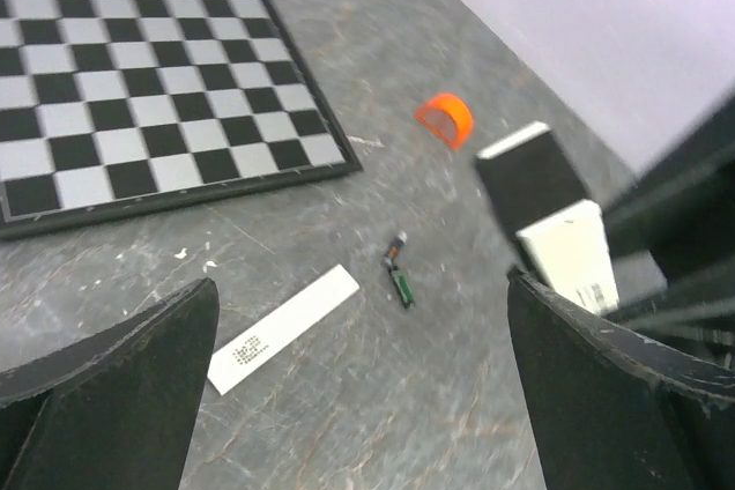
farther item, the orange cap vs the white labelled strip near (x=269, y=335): The orange cap
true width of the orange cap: 62 mm
